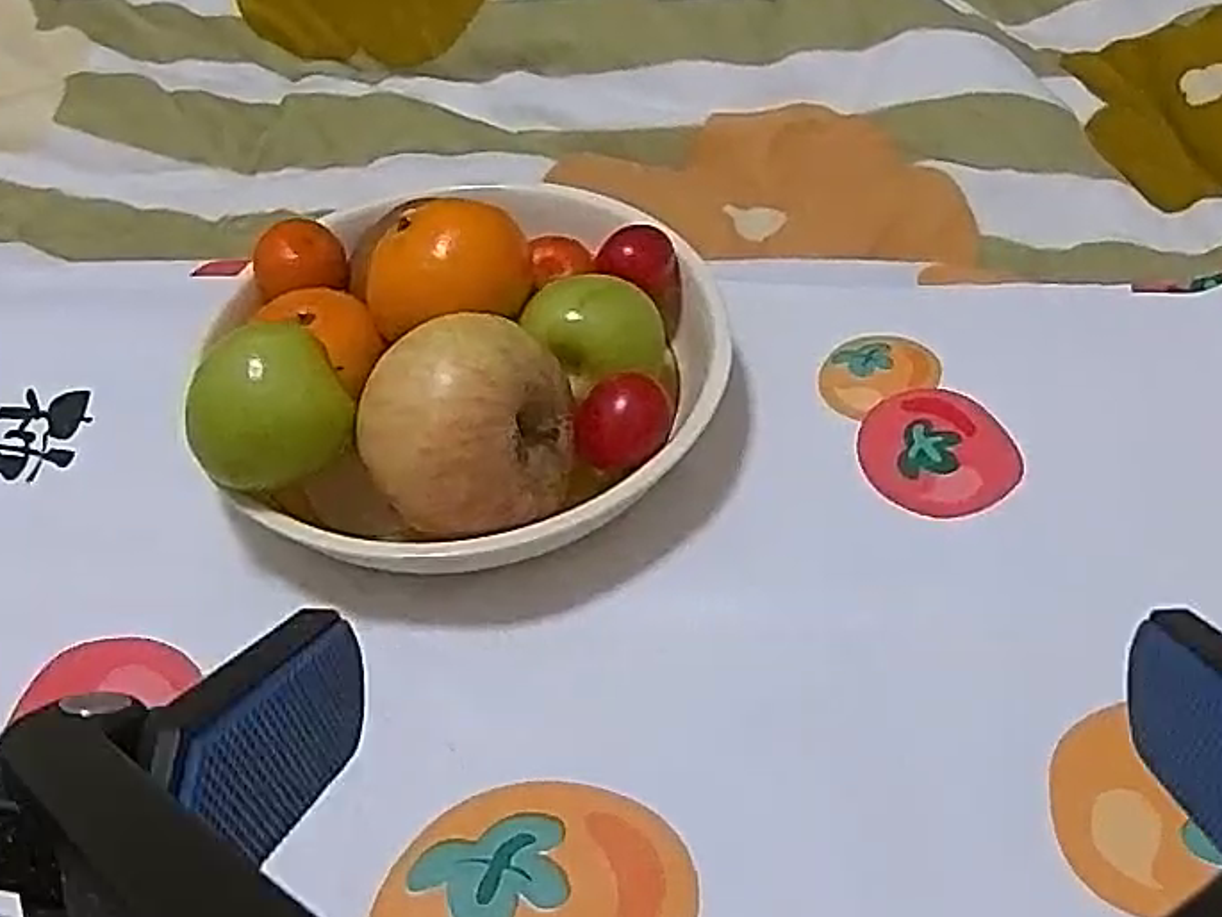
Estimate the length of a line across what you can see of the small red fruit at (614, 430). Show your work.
Actual size: about 3.4 cm
Opposite edges: (584, 461), (659, 385)
Size in the image = sqrt((659 - 584)^2 + (461 - 385)^2) = 107 px
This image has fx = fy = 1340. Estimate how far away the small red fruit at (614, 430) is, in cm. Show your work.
Depth = focal length * actual size / size in the image = 1340 * 3.4 / 107 = 42.6 cm
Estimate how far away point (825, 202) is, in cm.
85.5
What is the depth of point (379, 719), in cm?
37.9
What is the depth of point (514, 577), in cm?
42.3
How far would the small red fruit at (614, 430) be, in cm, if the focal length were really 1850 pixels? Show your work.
Depth = focal length * actual size / size in the image = 1850 * 3.4 / 107 = 58.8 cm
